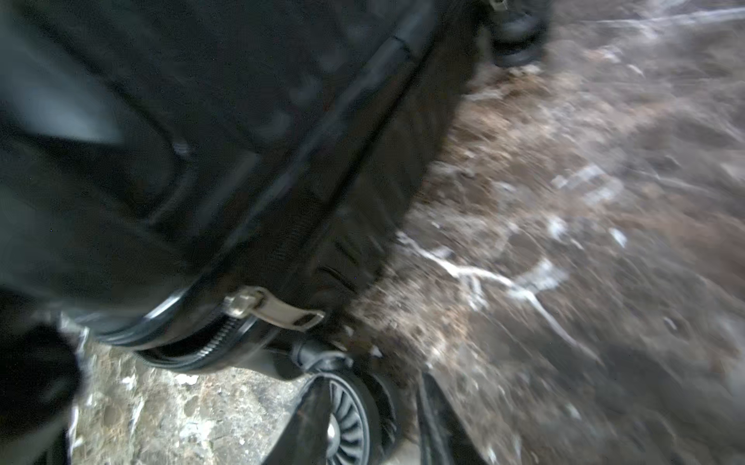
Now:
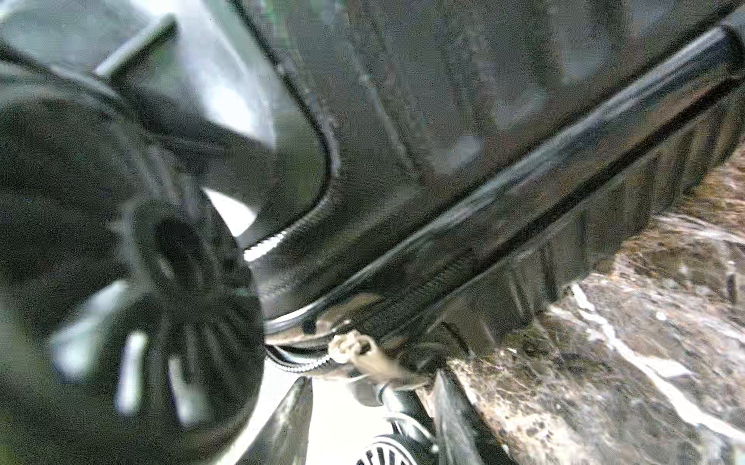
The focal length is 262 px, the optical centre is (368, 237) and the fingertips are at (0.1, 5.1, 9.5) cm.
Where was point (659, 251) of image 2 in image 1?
[431, 188]
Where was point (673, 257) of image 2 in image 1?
[436, 189]
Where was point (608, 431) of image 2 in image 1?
[424, 302]
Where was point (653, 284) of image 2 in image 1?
[430, 207]
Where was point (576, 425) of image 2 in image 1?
[409, 309]
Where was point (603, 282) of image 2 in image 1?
[407, 216]
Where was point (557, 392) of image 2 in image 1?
[397, 296]
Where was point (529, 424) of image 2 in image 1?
[386, 324]
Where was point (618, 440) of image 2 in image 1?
[428, 304]
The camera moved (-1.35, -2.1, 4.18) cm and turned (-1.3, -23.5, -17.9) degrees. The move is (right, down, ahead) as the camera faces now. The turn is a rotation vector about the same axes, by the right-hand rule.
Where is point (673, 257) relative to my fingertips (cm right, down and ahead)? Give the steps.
Same point in image 1: (436, 189)
Lens distortion: small
Without the rotation = (436, 189) rotated by (1.3, 23.5, 17.9) degrees = (589, 219)
Shift in x = 589 − 673 = -84 px
Pixels from centre = 589 − 368 = 221 px
Depth = (focal length × move right − pixels from centre × move ahead) / shift = (262 × (-1.35) − 221 × 4.18) / (-84) = (-353.7 − 923.78) / (-84) = -1277.48 / (-84) = 15.2 cm
Right of the camera = (x − centre x) × depth / focal length = (673 − 368) × 15.2 / 262 = 17.7 cm
Down from the camera = (y − centre y) × depth / focal length = (257 − 237) × 15.2 / 262 = 1.2 cm
Offset = (right, down, depth) − fingertips = (17.7, 1.2, 15.2) − (0.1, 5.1, 9.5) = (17.6, -3.9, 5.7) cm
Between the fingers? no
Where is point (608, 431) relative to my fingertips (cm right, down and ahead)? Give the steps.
Same point in image 1: (424, 302)
Lens distortion: small
Without the rotation = (424, 302) rotated by (1.3, 23.5, 17.9) degrees = (524, 342)
Shift in y = 342 − 431 = -89 px
Pixels from centre = 342 − 237 = 105 px
Depth = (focal length × move down − pixels from centre × move ahead) / shift = (262 × (-2.1) − 105 × 4.18) / (-89) = (-550.2 − 438.9) / (-89) = -989.1 / (-89) = 11.1 cm
Right of the camera ≈ 10.3 cm
Down from the camera ≈ 7.7 cm
Offset = (right, down, depth) − fingertips = (10.3, 7.7, 11.1) − (0.1, 5.1, 9.5) = (10.2, 2.6, 1.6) cm
Between the fingers? no
